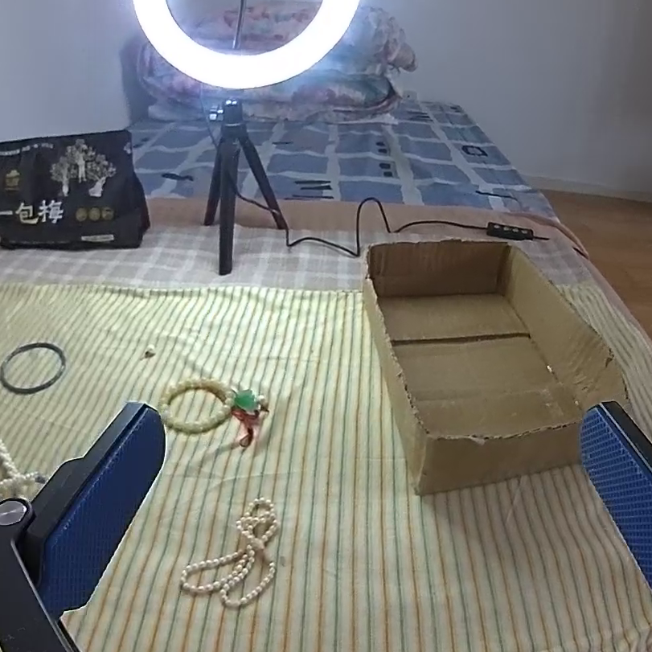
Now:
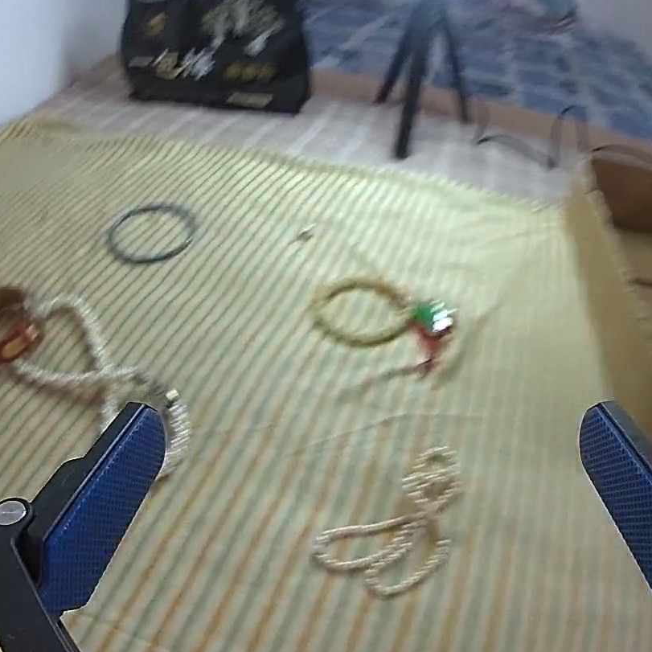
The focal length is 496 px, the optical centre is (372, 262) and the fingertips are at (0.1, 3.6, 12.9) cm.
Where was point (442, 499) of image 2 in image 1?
[267, 534]
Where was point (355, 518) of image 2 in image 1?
[207, 556]
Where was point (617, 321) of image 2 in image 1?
[391, 380]
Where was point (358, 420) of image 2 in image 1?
[199, 488]
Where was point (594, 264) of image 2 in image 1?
[378, 337]
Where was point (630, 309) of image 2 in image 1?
[394, 369]
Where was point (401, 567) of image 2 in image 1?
[244, 585]
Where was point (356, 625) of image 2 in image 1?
[218, 631]
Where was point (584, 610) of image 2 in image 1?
[396, 603]
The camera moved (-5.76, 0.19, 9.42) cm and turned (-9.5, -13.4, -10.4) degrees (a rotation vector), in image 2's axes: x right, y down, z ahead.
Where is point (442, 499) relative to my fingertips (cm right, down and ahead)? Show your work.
Match in image 1: (267, 534)
Lens distortion: too large to triangulate
Estimated depth ≈ 21.9 cm
Right of the camera ≈ 3.4 cm
Down from the camera ≈ 11.5 cm
From the fingertips = (right, down, depth) − fingertips = (3.4, 11.5, 21.9) − (0.1, 3.6, 12.9) = (3.3, 7.9, 9.0) cm
Between the fingers? no
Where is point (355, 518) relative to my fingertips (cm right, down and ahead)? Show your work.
Match in image 1: (207, 556)
Lens distortion: too large to triangulate
Estimated depth ≈ 21.0 cm
Right of the camera ≈ -0.8 cm
Down from the camera ≈ 12.0 cm
From the fingertips = (right, down, depth) − fingertips = (-0.8, 12.0, 21.0) − (0.1, 3.6, 12.9) = (-0.9, 8.4, 8.1) cm
Between the fingers? no
